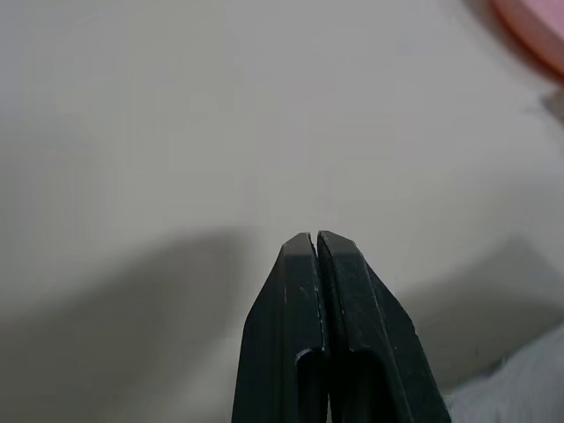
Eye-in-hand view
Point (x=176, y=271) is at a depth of 115 mm.
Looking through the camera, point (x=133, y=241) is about 116 mm away.
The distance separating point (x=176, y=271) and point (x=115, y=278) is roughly 19 mm.
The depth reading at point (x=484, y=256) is 160 mm.
